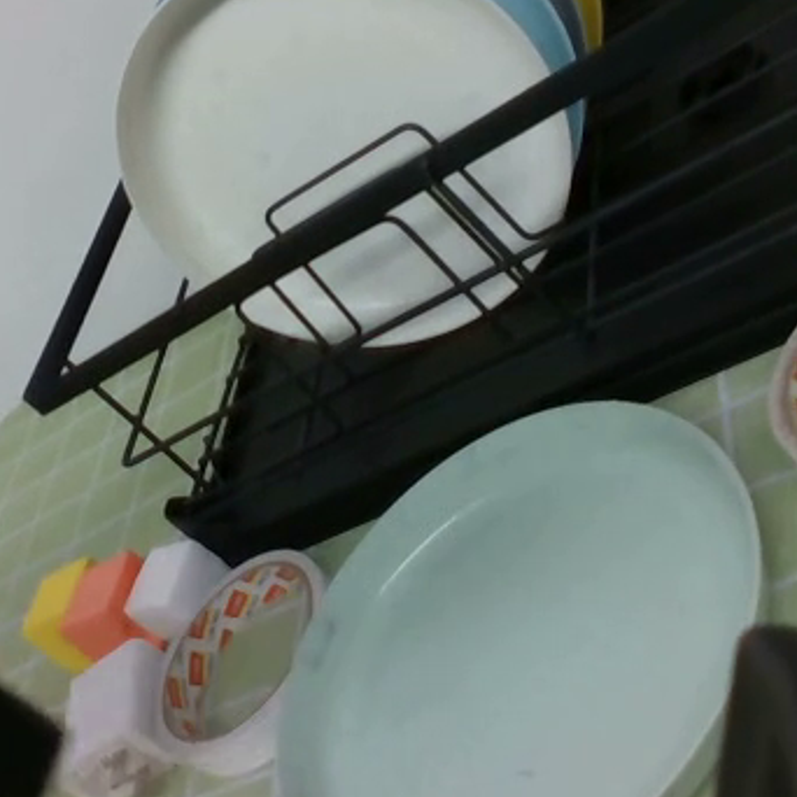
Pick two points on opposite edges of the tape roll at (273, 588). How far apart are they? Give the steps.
True size ≈ 9.0 cm
Opposite edges: (201, 767), (266, 554)
Size in pixels = √((266 - 201)² + (767 - 554)²) = 223 px
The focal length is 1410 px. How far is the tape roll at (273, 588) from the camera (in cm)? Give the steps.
Depth = focal length × true size / size in pixels = 1410 × 9.0 / 223 = 56.9 cm
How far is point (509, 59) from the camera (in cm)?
51.7
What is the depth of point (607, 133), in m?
0.584
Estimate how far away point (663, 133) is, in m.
0.557
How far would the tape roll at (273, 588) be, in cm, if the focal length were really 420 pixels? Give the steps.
Depth = focal length × true size / size in pixels = 420 × 9.0 / 223 = 17.0 cm
